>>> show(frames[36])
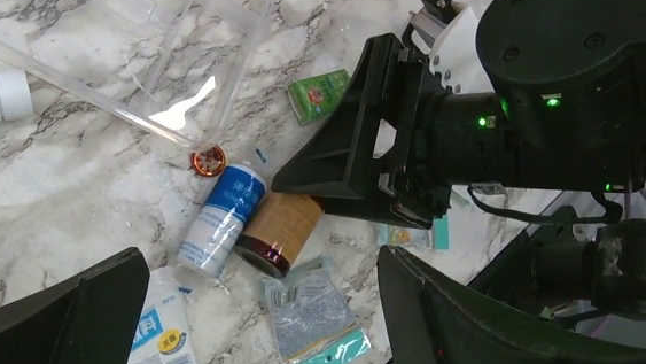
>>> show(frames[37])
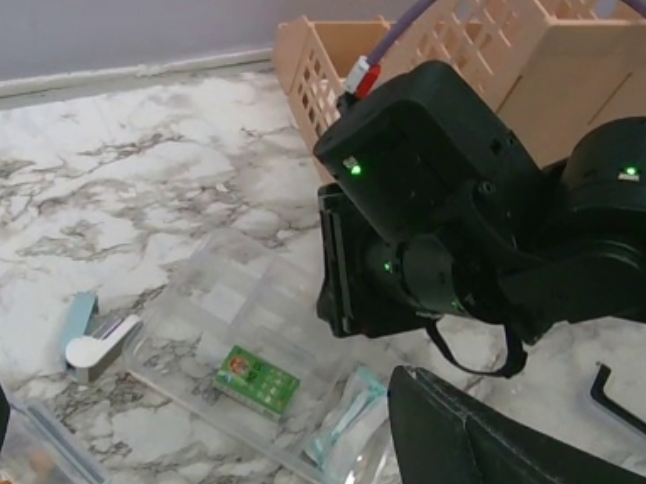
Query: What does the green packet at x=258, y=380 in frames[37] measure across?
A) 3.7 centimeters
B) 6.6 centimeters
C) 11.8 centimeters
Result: A
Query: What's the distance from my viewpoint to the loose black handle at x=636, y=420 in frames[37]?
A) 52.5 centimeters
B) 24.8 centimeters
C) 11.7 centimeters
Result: A
